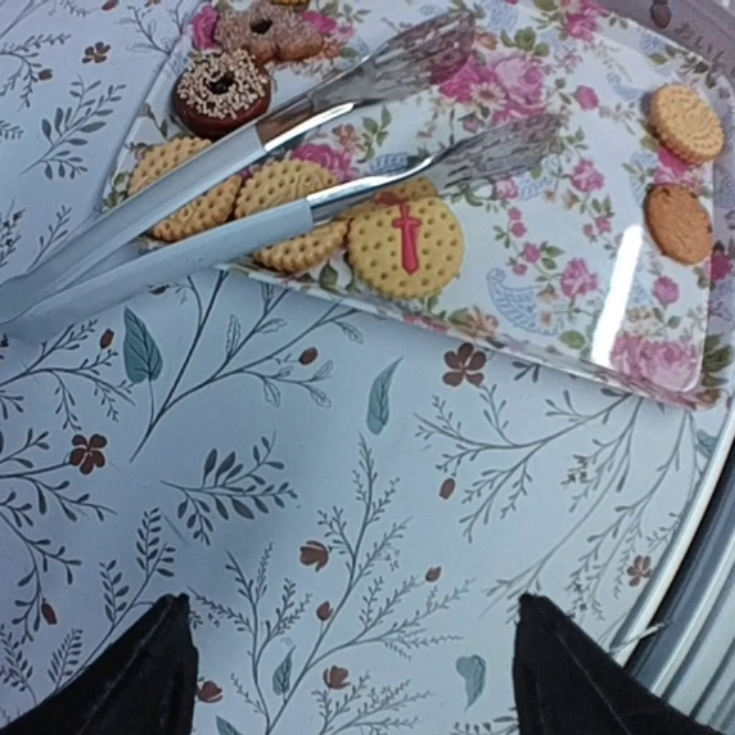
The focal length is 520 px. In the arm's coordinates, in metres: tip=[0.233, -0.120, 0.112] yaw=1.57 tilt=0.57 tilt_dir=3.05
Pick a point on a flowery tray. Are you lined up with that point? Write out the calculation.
Flowery tray: at (565, 284)
Where the gripper would land: (339, 523)
Error right in the image ~ 0.100 m
Error up in the image ~ 0.100 m
Image right, in the arm's axes = (cos(yaw), sin(yaw)) = (cos(1.57), sin(1.57)) = (0.001, 1.000)
Image up, in the arm's axes = (-sin(yaw), cos(yaw)) = (-1.000, 0.001)
Move = error right * image right + error up * image up = 0.100 * (0.001, 1.000) + 0.100 * (-1.000, 0.001) = (-0.100, 0.100) m
Target = tip + move = (0.233, -0.120) + (-0.100, 0.100) = (0.133, -0.020) m
Distance to move = sqrt((-0.100)**2 + 0.100**2) = 0.141 m
Lined up (within 0.02 m)? 0.141 >= 0.02, so no
